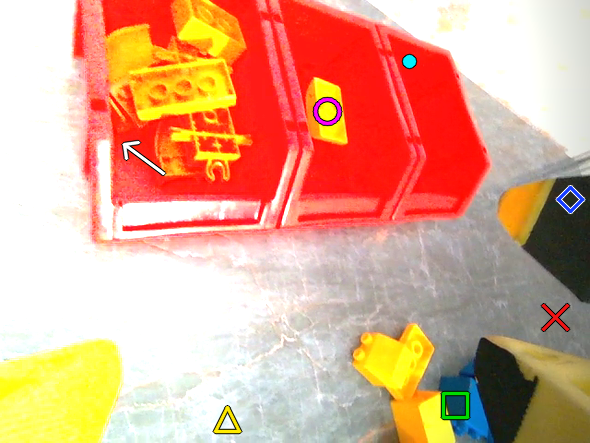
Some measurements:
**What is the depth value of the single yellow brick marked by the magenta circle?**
34.4 centimetres

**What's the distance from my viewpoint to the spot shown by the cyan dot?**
38.2 centimetres

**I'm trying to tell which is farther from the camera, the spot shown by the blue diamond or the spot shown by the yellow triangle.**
the spot shown by the yellow triangle

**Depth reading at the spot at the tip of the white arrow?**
25.2 centimetres

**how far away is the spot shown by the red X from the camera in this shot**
50.7 centimetres

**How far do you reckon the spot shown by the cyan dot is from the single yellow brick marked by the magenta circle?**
11.9 centimetres

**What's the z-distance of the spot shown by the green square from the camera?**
32.5 centimetres

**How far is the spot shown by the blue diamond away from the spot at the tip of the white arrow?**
26.2 centimetres

